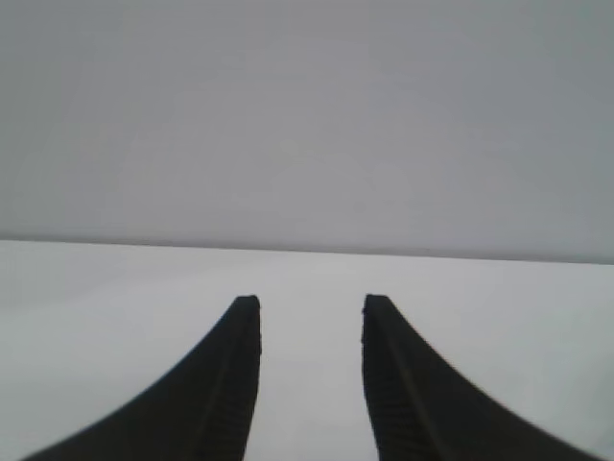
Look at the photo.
Distance of the point at (427, 235) from camera < 100 cm? Return JSON.
Answer: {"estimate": true}
Of the point at (298, 120) and the point at (389, 327), which lies nearer to the camera? Return JSON.
Answer: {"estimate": "point at (389, 327)"}
which one closer to camera, the point at (207, 361) or the point at (272, 50)? Return JSON.
Answer: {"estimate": "point at (207, 361)"}
The point at (111, 301) is how far from the camera (centimetres)? Return JSON.
Answer: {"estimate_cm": 47.6}
